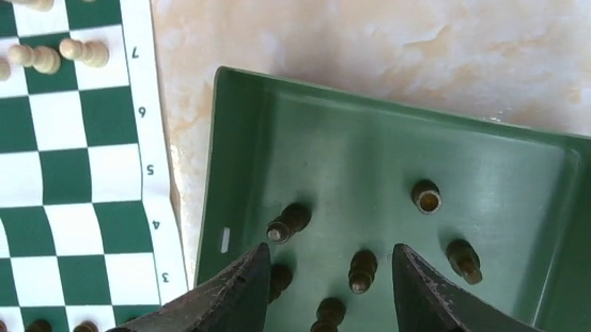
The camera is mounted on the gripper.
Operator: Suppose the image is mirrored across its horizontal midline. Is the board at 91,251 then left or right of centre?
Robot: left
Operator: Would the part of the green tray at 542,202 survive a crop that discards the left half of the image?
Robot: yes
